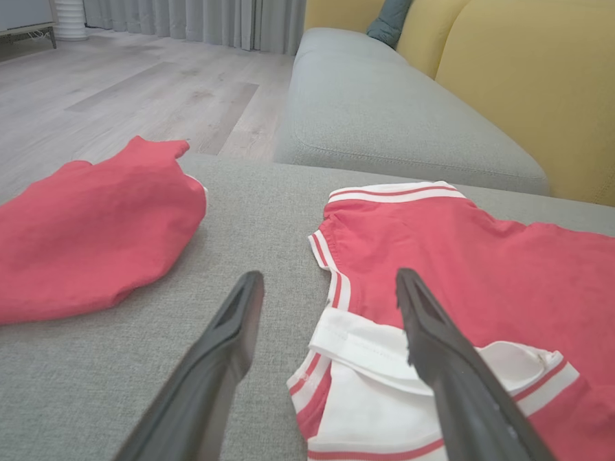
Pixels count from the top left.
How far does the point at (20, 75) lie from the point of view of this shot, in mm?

About 1886 mm from the camera.

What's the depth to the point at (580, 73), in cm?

Depth: 66.9 cm.

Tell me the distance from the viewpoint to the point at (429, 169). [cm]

I'd say 63.1 cm.

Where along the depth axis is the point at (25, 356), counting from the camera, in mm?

Roughly 194 mm.

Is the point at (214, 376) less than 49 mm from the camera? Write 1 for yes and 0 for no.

0

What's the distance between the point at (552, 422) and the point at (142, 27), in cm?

~421.7 cm

